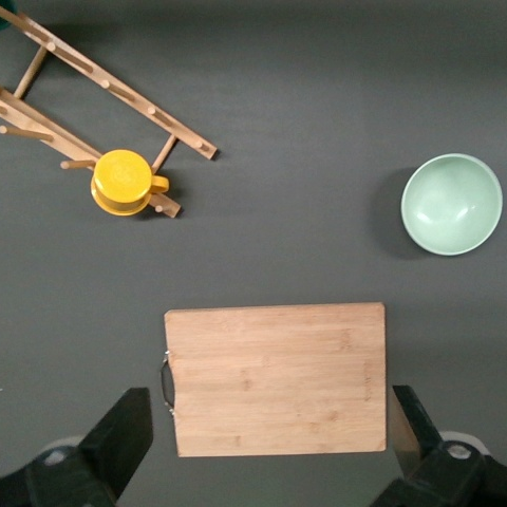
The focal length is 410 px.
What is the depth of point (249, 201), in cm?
60.6
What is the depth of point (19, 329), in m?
0.64
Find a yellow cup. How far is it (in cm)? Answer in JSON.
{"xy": [124, 184], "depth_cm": 49.8}
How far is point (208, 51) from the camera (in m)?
0.58
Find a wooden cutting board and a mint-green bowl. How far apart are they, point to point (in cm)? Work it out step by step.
Wooden cutting board: at (271, 379), depth ≈ 63.0 cm
Mint-green bowl: at (453, 201), depth ≈ 58.9 cm
Gap in the image plane ≈ 37.8 cm
Depth gap = 63.0 − 58.9 = 4.1 cm
Total distance = √(gap in the image plane² + depth gap²) = √(37.8² + 4.1²) = 38.0 cm
